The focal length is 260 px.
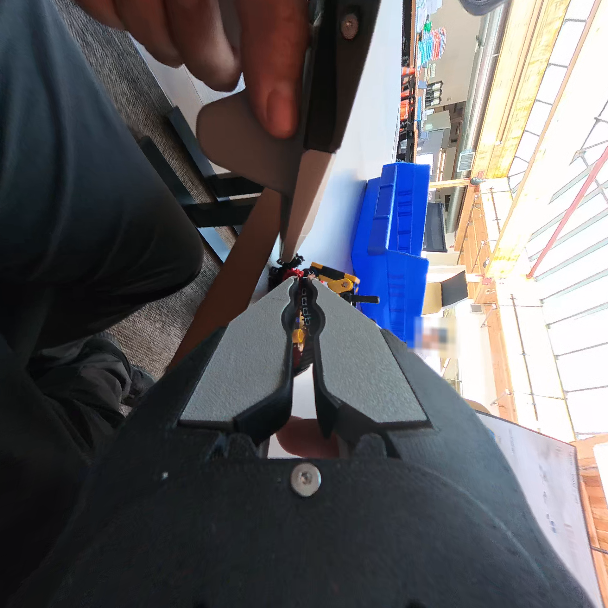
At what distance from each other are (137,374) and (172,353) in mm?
228

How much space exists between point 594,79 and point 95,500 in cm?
621.4

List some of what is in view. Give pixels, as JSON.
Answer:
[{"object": "black track strip", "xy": [307, 309]}]

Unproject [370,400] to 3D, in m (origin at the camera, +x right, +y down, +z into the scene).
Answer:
(0.018, 0.026, 0.070)

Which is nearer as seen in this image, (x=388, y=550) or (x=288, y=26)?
(x=388, y=550)

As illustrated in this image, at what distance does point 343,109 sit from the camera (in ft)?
0.319

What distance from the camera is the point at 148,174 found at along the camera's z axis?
0.275 metres

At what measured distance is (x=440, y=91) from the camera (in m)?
4.750

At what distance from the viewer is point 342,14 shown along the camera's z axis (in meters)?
0.080

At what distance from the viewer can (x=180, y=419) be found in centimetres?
6.4

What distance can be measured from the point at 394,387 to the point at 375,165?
0.580m

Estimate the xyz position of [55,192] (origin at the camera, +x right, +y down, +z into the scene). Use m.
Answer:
(-0.185, -0.084, 0.191)

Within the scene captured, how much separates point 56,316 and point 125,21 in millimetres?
381

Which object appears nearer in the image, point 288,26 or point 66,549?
point 66,549

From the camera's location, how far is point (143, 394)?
75.9cm

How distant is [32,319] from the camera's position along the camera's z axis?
28.0 cm

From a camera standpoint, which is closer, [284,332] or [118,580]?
[118,580]

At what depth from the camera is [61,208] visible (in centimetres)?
19.9
